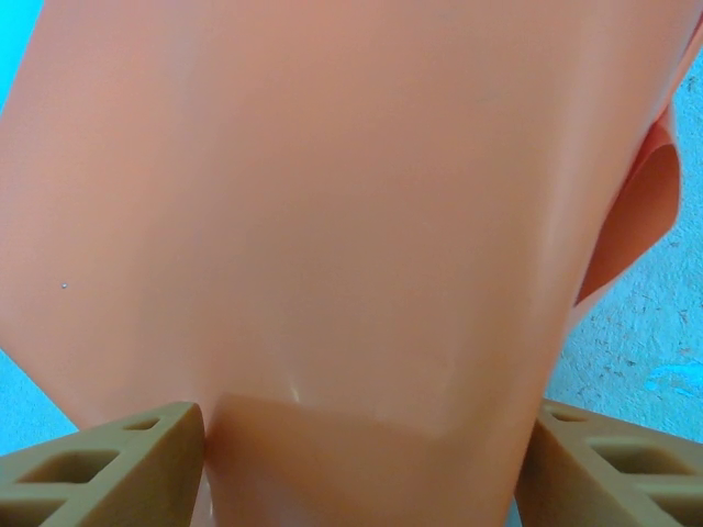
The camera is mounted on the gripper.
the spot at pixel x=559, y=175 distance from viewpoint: 2.8 inches
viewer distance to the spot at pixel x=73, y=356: 4.8 inches
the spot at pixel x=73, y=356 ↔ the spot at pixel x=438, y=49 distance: 4.9 inches
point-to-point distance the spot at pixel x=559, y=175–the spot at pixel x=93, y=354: 4.8 inches
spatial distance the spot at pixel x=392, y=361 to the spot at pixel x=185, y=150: 3.0 inches
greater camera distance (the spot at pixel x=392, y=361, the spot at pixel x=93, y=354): the spot at pixel x=93, y=354
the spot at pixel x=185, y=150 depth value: 4.3 inches
